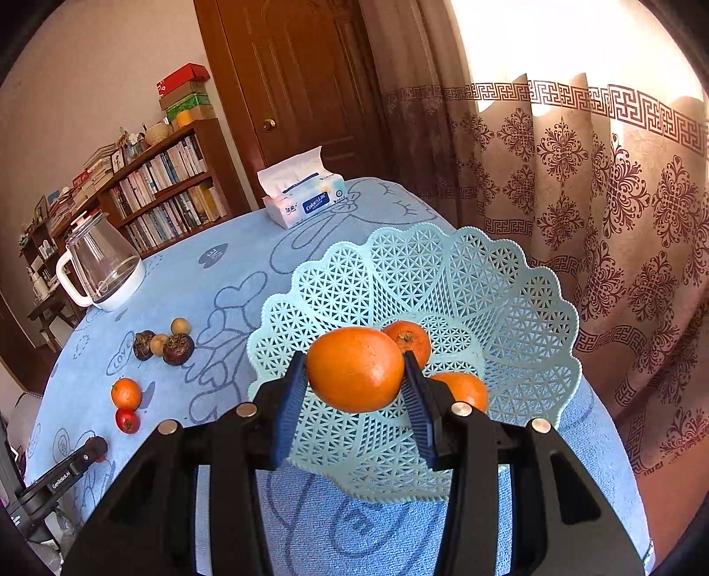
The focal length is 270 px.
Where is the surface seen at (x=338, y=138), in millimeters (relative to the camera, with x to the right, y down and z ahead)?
(-66, -768, 1231)

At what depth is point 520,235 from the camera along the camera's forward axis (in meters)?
0.692

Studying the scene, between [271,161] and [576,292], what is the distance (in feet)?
4.614

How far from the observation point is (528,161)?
0.556 m

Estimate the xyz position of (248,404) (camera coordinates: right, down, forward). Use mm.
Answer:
(-34, 37, 79)

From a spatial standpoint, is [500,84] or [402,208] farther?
[500,84]

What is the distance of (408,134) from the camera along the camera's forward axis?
0.903 m

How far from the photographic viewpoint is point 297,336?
0.207 metres

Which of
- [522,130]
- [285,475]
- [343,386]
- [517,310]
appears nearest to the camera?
[343,386]

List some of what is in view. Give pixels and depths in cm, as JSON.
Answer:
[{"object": "basket", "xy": [510, 284], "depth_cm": 18.6}, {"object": "orange", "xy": [355, 368], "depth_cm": 9.7}]

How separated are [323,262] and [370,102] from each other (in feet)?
4.187

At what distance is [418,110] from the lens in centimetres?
81.0

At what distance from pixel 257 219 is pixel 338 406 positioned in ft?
1.566

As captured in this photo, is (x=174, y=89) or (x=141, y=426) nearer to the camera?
(x=141, y=426)

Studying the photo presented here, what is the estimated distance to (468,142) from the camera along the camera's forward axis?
0.805 metres

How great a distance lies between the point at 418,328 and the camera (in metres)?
0.178

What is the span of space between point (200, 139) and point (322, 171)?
96.7 centimetres

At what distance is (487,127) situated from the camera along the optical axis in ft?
1.810
